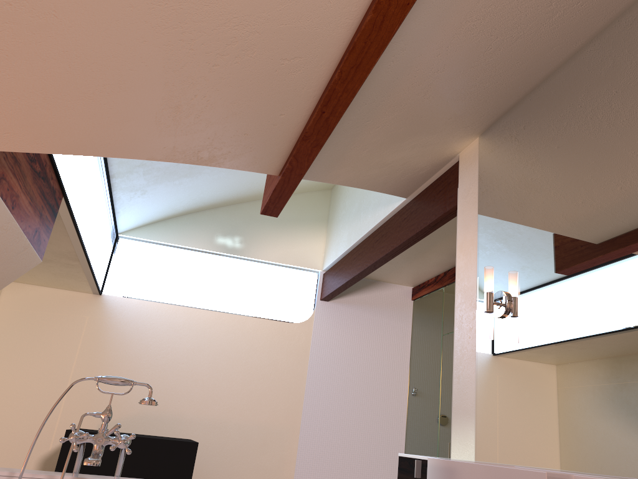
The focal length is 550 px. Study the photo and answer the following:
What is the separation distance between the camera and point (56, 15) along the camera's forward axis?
4.12 feet

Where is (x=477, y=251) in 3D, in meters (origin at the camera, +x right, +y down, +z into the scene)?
(0.79, -0.05, 2.76)

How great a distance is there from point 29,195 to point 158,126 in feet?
2.49

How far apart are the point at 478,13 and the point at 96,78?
1248 mm

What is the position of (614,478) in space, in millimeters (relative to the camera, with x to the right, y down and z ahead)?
(767, 564, 1436)

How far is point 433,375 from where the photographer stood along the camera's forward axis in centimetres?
516

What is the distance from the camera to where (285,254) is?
5.69m

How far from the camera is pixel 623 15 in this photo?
212cm

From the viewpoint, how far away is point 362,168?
3.02m

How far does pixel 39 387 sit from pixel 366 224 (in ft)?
10.1

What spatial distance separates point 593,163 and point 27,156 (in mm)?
2155

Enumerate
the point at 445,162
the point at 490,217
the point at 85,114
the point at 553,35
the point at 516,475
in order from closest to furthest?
the point at 516,475, the point at 85,114, the point at 553,35, the point at 490,217, the point at 445,162

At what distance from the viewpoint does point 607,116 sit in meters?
2.06

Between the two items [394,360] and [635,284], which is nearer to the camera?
[635,284]

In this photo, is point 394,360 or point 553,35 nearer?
point 553,35

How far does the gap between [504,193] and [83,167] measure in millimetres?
2418

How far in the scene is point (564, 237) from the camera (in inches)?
84.2

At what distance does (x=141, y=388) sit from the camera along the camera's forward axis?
4.91m

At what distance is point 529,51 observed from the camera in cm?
224

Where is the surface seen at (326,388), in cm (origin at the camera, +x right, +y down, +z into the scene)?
(7, 123, 538)

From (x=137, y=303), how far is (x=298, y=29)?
398 centimetres

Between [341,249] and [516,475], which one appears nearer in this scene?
[516,475]

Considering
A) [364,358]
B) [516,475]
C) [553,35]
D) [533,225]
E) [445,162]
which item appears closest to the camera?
[516,475]
